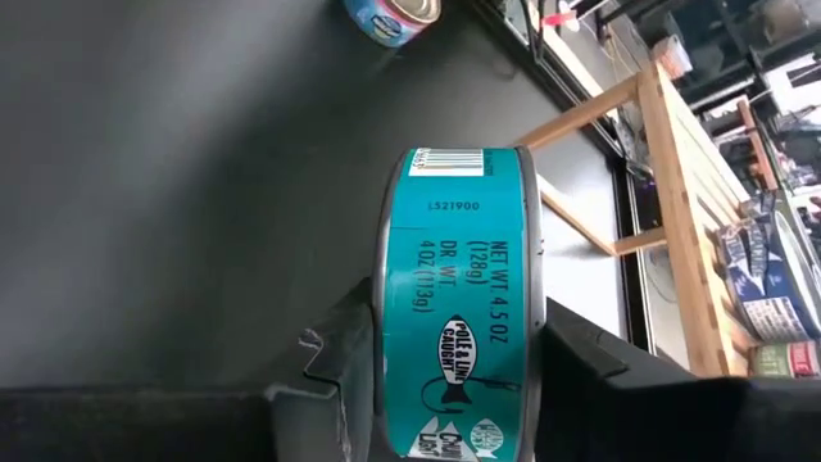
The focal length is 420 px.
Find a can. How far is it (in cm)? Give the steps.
Pixel: (457, 273)
Edges: (373, 304), (544, 304)
Apparent span = 544 - 373 = 171 px
Real span ~ 3.4 cm
Depth = focal length * real span / apparent span = 420 * 3.4 / 171 = 8.4 cm
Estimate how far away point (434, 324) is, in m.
0.085
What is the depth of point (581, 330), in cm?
7.5
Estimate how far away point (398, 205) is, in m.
0.094
